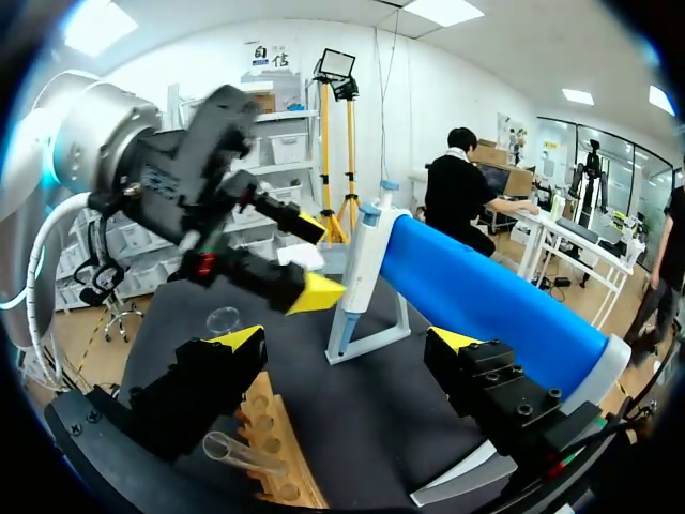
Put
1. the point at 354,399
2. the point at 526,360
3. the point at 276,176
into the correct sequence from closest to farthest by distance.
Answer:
the point at 526,360
the point at 354,399
the point at 276,176

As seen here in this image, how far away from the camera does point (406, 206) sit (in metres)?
2.783

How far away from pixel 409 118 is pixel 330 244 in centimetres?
240.5

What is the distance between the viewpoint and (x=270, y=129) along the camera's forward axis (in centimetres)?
182.6

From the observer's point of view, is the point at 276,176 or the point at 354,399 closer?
the point at 354,399

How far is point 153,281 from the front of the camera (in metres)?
1.471

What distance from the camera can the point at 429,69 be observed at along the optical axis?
209.7 centimetres

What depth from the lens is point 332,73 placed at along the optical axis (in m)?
1.268

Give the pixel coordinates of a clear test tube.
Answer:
(238, 453)

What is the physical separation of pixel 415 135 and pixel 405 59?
104.2 centimetres

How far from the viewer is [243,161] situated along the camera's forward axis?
4.911 ft

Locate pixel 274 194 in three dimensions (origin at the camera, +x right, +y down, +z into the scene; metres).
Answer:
(-0.564, -0.435, 1.667)

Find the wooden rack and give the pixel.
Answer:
[273, 455]

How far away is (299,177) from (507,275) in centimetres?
218.3

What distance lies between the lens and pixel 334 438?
23.2 centimetres

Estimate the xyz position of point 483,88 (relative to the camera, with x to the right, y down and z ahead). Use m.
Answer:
(2.212, -2.622, 2.450)

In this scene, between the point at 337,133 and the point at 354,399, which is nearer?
the point at 354,399

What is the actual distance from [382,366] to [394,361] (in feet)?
0.077

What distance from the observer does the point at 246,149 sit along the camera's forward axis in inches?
5.34
